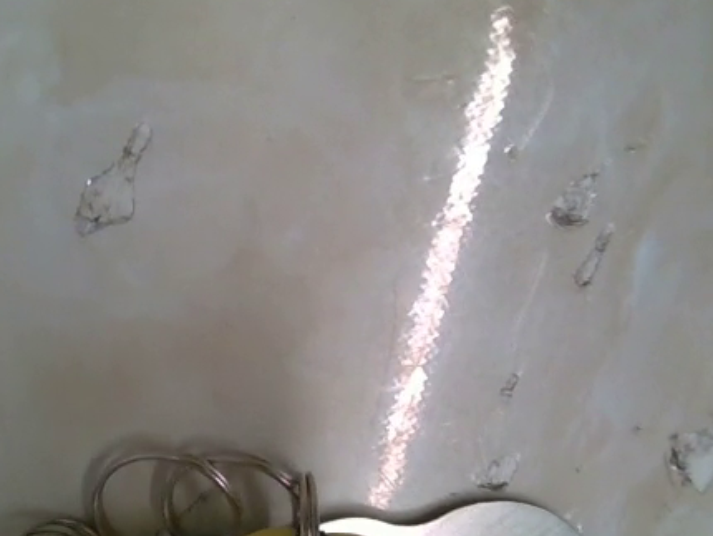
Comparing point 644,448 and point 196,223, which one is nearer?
point 196,223

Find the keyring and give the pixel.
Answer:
(178, 495)

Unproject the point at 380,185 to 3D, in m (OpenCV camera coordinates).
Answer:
(0.003, -0.012, 0.100)

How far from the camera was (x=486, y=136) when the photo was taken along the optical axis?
0.104 metres

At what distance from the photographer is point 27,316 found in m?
0.086

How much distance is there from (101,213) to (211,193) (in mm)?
15

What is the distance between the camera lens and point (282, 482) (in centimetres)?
10.1

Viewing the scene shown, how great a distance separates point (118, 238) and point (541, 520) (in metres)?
0.087

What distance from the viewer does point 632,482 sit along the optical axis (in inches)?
4.79

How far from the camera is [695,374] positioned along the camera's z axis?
12.2cm

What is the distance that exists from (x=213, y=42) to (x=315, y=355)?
0.154 ft

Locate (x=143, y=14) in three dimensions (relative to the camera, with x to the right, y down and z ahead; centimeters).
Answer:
(-2.8, -3.3, 8.7)

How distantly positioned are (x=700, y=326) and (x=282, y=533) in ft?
0.277

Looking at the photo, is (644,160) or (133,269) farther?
(644,160)

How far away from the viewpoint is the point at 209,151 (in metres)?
0.091

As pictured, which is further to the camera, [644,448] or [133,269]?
[644,448]

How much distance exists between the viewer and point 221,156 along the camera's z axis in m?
0.092

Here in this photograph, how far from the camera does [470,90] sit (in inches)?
4.01
